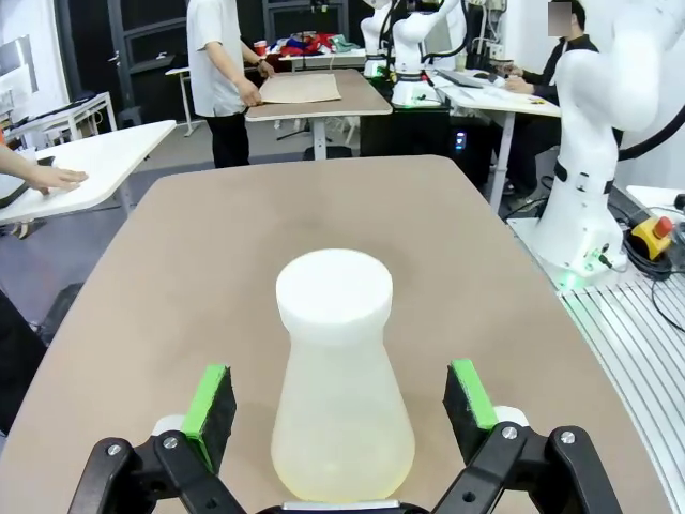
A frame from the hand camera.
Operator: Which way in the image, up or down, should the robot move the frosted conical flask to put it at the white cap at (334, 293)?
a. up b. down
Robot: a. up
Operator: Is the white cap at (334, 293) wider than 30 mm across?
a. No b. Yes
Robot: b. Yes
